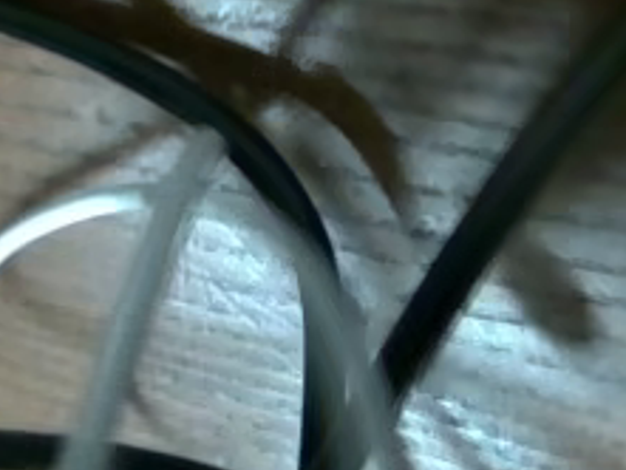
(1) How far apart, point to point, are point (383,315) and point (18,46) (cm)?
Solution: 5.7
(2) How far apart, point to point, are point (225,210) and point (536,389) (cm)?
Solution: 4.5
(3) How far apart, point to point, are point (267,83) and point (426,109) (cm)?
Solution: 1.8
(4) Is point (211,344) located more distant from the camera compared to point (267,83)? Reply YES or NO.
Solution: YES
(5) So is point (383,315) further from the camera than 30 centimeters, would you say? Reply YES or NO.
Solution: NO
